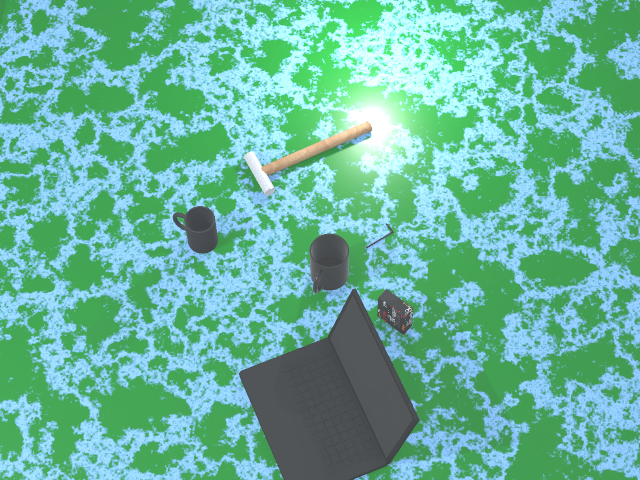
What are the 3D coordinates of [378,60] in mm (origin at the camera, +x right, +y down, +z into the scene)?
(140, -430, 3487)

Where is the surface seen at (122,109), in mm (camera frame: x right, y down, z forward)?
(-465, -307, 3424)

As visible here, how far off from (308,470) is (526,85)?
1090mm

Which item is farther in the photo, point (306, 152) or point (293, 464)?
point (306, 152)

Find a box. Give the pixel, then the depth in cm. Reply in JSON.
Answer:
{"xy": [395, 311], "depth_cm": 307.0}

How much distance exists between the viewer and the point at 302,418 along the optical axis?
3030mm

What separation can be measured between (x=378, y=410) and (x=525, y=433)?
317 mm

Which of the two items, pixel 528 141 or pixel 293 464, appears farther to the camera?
pixel 528 141

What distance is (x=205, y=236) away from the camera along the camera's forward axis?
10.404ft

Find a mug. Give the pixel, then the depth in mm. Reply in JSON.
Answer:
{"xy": [329, 262], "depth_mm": 3217}

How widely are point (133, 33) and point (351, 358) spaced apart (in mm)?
1037

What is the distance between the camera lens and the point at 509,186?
130.43 inches

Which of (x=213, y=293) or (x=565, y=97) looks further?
(x=565, y=97)

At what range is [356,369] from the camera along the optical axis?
302.3cm

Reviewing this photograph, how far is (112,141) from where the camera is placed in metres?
3.381

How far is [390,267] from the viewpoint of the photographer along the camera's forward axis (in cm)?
321.4

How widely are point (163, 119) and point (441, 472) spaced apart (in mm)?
1066

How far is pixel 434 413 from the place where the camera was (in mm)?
3045

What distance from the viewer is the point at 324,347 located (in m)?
3.108
